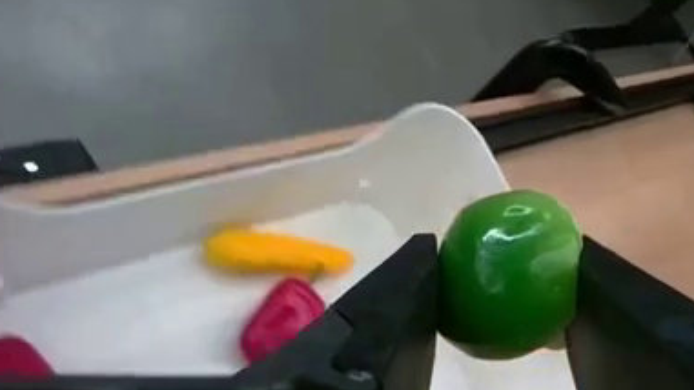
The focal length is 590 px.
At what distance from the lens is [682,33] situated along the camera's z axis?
1959mm

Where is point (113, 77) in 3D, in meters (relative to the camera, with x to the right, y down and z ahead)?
(-0.417, -0.216, 1.145)

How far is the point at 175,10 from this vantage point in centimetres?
125.7

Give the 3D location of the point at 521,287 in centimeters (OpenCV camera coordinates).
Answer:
(2.7, 1.4, 8.9)

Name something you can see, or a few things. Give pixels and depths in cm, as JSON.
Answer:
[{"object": "small green round fruit", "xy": [509, 272], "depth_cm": 9.0}, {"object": "bin", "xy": [132, 283], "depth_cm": 24.7}]

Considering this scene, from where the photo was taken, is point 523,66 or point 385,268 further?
point 523,66

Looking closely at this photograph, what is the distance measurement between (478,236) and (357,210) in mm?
203

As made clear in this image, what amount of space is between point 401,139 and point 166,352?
4.85 inches

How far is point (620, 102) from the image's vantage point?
1.283ft

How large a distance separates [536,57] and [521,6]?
4.793 ft

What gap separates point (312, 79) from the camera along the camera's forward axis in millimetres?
1303

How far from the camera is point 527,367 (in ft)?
0.787

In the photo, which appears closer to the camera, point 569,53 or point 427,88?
point 569,53

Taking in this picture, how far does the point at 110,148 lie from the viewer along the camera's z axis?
1086mm

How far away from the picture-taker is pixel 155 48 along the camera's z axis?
1.203m

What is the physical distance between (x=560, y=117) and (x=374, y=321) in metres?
0.336

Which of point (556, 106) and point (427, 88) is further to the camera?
point (427, 88)

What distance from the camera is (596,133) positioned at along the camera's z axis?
399 mm
